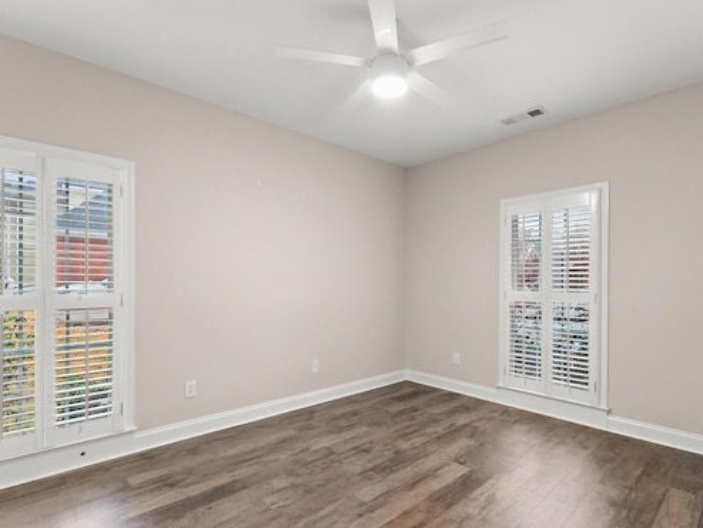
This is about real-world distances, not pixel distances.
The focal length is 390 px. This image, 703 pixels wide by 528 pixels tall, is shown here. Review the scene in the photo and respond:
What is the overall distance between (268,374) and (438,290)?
2.19 meters

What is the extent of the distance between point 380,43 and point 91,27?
5.64 ft

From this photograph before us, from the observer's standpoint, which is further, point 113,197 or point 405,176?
point 405,176

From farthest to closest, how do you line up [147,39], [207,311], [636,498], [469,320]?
[469,320] → [207,311] → [147,39] → [636,498]

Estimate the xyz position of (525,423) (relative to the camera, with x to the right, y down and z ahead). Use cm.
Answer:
(154, 141, 335)

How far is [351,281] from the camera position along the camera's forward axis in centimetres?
442

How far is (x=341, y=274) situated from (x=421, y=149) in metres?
1.65

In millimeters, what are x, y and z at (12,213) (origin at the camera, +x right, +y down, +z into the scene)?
(-2036, -299, 2457)

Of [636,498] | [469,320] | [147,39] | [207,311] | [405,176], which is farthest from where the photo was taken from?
[405,176]

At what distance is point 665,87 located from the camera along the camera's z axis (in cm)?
292

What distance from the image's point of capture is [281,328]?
12.4ft

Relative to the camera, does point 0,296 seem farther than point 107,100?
No

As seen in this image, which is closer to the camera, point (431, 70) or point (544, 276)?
point (431, 70)

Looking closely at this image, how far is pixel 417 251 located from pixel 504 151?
1527 mm

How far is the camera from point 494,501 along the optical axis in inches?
84.6

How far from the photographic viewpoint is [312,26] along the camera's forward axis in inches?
93.1

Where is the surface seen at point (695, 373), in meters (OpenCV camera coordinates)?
(2.54, 0.81, 2.77)

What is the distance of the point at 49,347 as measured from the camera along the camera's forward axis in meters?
2.53

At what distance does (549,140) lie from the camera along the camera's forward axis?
369 centimetres

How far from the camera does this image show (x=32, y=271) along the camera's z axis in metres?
2.51

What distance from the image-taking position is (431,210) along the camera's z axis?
4.77 metres

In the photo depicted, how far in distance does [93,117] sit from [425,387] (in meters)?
4.02

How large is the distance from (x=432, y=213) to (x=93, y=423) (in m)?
3.83
